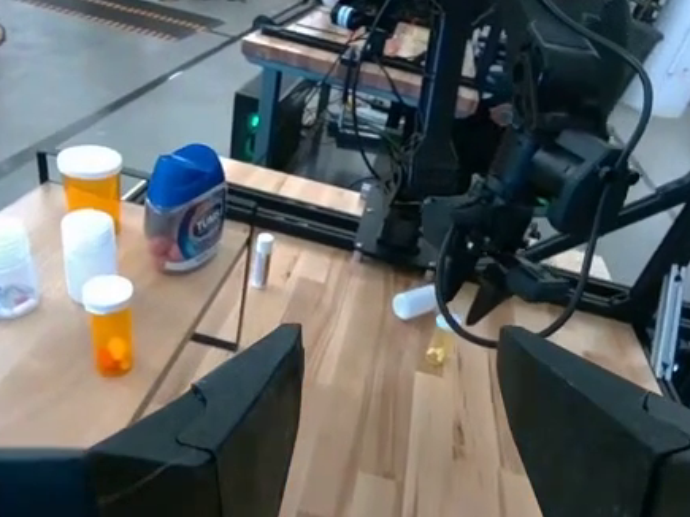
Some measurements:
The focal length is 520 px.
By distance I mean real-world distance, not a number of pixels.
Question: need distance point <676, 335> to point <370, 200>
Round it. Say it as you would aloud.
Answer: forty-eight centimetres

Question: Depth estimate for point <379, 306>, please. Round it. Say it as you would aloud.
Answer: sixty-seven centimetres

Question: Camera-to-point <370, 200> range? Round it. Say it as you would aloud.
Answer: eighty-four centimetres

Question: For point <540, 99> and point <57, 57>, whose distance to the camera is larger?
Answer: point <57, 57>

